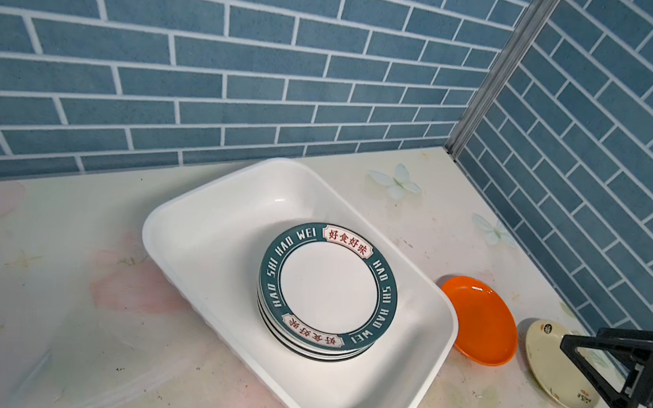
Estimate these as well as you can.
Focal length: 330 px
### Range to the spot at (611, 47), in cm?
58.3 cm.

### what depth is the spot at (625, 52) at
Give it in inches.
22.2 in.

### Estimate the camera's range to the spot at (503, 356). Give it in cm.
45.9 cm.

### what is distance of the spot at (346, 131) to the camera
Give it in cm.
69.8 cm.

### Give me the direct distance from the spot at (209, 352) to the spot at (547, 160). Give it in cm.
72.6 cm.

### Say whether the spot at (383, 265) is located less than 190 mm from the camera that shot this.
No.

